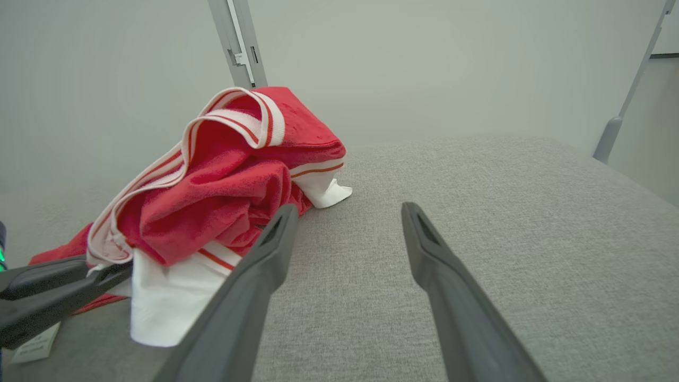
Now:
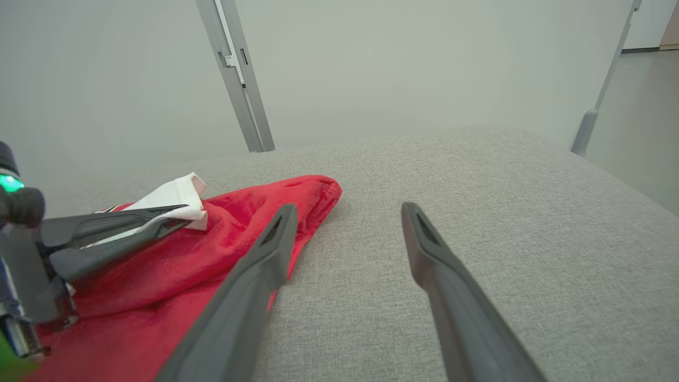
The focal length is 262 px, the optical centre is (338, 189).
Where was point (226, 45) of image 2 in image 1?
[236, 42]
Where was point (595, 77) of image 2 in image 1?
[621, 83]
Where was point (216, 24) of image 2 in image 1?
[226, 20]
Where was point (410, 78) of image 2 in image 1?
[426, 80]
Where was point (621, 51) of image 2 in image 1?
[650, 56]
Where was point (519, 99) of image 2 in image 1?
[540, 104]
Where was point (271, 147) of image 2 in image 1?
hidden
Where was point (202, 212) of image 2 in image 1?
moved
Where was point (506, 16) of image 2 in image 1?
[530, 16]
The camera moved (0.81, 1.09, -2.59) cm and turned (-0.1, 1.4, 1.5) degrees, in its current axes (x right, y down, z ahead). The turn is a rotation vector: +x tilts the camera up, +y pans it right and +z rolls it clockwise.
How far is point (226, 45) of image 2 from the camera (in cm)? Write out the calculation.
Match in image 1: (236, 42)
Lens distortion: small
Corrected for the turn = (236, 42) rotated by (0.1, -1.4, -1.5) degrees = (225, 43)
Shift in y = 43 - 45 = -2 px, too small to triangulate
Depth by eye ≈ 61.8 cm
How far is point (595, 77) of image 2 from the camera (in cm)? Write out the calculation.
Match in image 1: (621, 83)
Lens distortion: too large to triangulate
Depth by eye ≈ 69.6 cm
